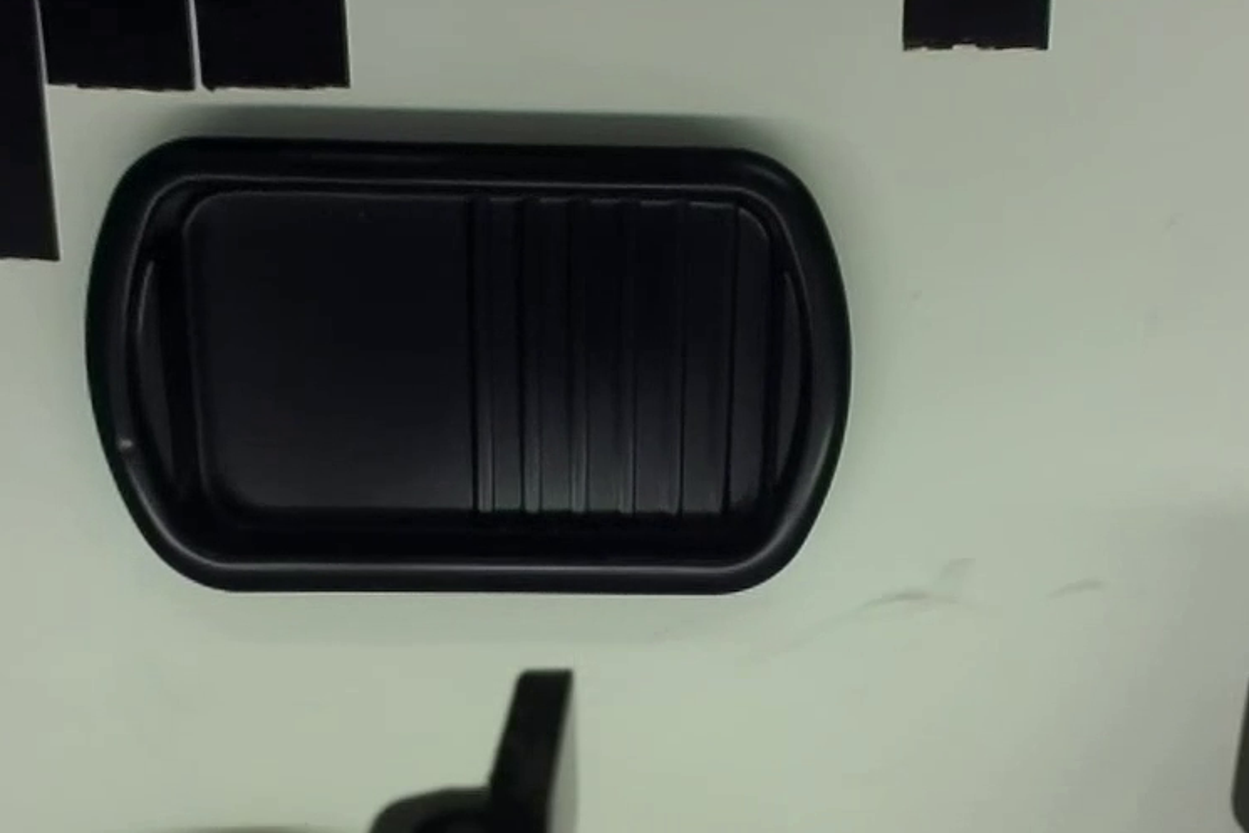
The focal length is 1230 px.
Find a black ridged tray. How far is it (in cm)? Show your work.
Pixel: (470, 357)
Edge pixels: (87, 364), (848, 368)
Size in pixels = sqrt((848 - 87)^2 + (368 - 364)^2) = 761 px
Physical size: about 26.1 cm
Distance = focal length * physical size / size in pixels = 1230 * 26.1 / 761 = 42.2 cm
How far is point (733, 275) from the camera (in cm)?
43.3
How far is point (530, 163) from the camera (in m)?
0.418
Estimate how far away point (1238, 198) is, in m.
0.434
